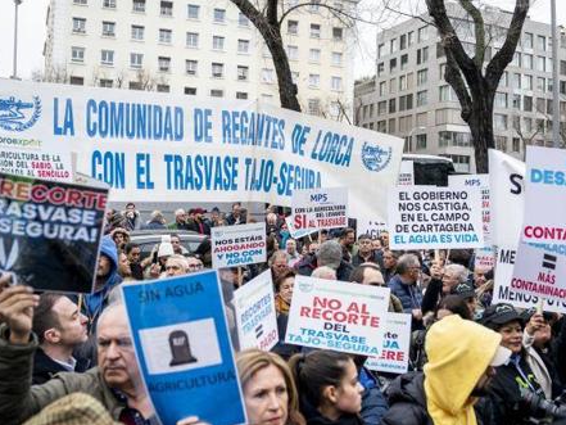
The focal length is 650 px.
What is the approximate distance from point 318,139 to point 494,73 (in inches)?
339

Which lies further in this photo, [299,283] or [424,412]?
[299,283]

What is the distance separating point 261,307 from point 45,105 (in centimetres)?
287

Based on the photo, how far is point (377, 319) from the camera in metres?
4.19

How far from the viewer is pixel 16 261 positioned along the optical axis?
246cm

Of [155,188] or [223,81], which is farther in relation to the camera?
[223,81]

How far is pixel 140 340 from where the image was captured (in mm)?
2323

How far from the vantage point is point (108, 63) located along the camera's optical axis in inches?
2461

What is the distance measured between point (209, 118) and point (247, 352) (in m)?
3.85

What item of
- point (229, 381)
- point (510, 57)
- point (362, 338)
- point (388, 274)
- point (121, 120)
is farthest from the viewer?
point (510, 57)

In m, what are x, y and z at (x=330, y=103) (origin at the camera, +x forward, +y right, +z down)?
(66.82, 4.89, -11.21)

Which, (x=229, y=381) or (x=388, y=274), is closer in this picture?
(x=229, y=381)

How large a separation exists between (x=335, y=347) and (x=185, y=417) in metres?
2.01

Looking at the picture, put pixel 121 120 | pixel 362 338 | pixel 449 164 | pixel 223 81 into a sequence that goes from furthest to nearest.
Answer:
pixel 223 81 → pixel 449 164 → pixel 121 120 → pixel 362 338

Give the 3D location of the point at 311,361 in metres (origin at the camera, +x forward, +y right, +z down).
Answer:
(3.24, 0.14, 0.74)

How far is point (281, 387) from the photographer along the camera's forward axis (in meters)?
2.72

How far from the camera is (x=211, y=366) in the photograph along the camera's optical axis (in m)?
2.32

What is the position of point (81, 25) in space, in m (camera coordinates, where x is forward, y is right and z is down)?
(61.59, -18.96, -17.64)

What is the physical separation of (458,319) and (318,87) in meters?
68.6

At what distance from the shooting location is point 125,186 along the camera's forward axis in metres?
5.87

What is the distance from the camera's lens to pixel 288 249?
10.9 metres

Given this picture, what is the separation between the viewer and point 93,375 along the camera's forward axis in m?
2.64

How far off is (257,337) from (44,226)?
75.4 inches
